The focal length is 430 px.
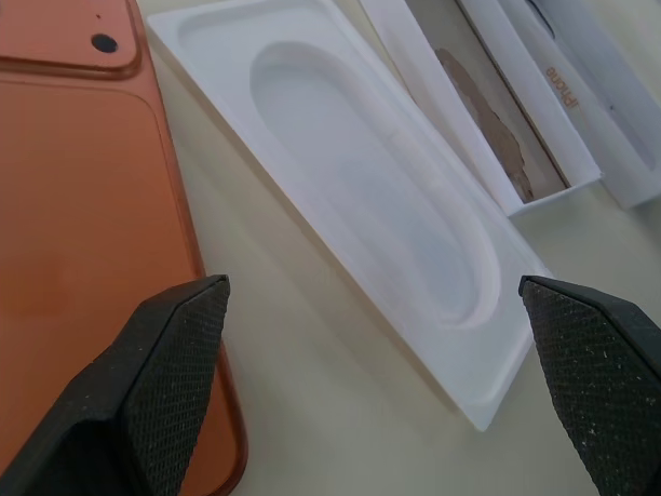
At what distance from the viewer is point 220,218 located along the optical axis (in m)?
0.14

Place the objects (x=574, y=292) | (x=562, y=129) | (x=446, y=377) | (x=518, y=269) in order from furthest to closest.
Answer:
(x=562, y=129) → (x=518, y=269) → (x=446, y=377) → (x=574, y=292)

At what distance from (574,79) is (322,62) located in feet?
0.68

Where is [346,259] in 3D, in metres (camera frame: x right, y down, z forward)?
(0.006, 0.004, 0.154)

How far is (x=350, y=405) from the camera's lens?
13.4 centimetres

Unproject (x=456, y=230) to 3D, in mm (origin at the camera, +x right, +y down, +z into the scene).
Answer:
(57, -8, 191)

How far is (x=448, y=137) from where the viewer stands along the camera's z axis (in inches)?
8.21

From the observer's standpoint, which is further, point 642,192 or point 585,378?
point 642,192

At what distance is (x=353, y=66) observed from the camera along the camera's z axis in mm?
203

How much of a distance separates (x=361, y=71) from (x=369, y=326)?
0.13 m

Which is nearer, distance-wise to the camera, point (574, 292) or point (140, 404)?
point (140, 404)

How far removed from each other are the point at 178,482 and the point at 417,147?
0.563 feet

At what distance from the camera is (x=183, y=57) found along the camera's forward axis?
0.507 ft

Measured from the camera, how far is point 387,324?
0.499ft

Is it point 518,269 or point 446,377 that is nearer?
point 446,377

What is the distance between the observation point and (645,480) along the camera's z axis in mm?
60

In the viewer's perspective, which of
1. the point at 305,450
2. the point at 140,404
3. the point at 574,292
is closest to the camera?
the point at 140,404

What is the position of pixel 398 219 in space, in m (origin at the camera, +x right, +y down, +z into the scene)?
(0.028, -0.012, 0.177)

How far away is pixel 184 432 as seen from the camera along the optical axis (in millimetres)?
73

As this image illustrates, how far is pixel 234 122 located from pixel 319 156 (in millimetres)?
35

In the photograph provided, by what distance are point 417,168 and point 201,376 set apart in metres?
0.14

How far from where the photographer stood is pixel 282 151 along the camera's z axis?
0.530ft

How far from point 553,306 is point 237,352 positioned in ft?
0.27
